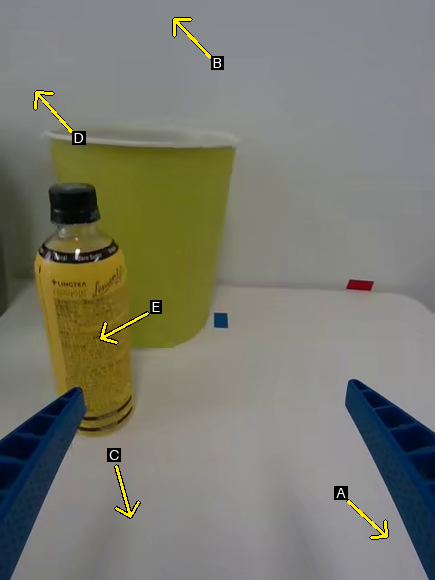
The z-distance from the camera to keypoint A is 9.8 inches.
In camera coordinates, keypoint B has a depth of 16.1 inches.
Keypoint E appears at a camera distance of 10.3 inches.
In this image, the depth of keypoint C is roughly 9.8 inches.
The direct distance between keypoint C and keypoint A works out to 7.2 inches.
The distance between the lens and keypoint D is 17.2 inches.
